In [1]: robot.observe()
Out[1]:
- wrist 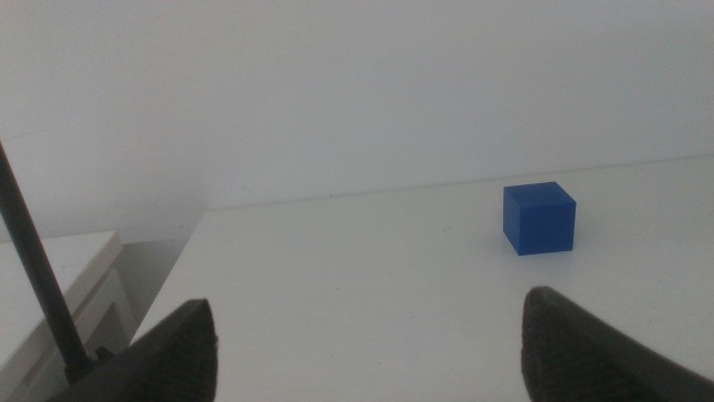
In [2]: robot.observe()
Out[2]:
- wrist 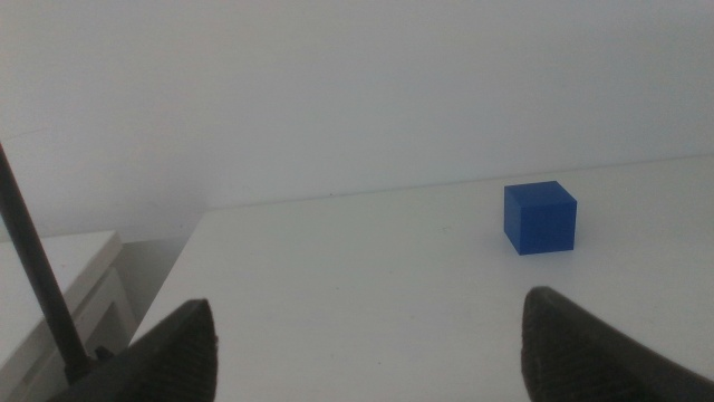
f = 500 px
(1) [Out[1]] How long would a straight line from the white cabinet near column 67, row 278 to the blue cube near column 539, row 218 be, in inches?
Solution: 18.6
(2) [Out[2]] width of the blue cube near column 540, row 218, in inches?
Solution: 2.6
